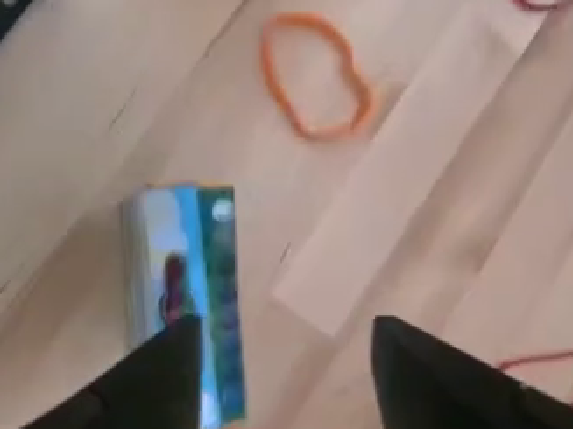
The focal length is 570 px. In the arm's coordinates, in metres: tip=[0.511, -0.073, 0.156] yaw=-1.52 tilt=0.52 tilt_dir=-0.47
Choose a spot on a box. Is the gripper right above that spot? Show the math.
Box: pixel (191, 293)
Where the gripper would land: (168, 320)
Error right in the image ≈ -0.008 m, after correcting for the viewing angle (in raw pixels, the point is right of the landing spot)
Error up in the image ≈ 0.010 m
Image right, in the arm's axes = (cos(yaw), sin(yaw)) = (cos(-1.52), sin(-1.52)) = (0.051, -0.999)
Image up, in the arm's axes = (-sin(yaw), cos(yaw)) = (0.999, 0.051)
Move = error right · image right + error up · image up = -0.008 · (0.051, -0.999) + 0.010 · (0.999, 0.051) = (0.010, 0.009) m
Target = tip + move = (0.511, -0.073) + (0.010, 0.009) = (0.521, -0.064) m
Length of the move = √(0.010² + 0.009²) = 0.013 m
Lined up (within 0.02 m)? 0.013 < 0.02, so yes
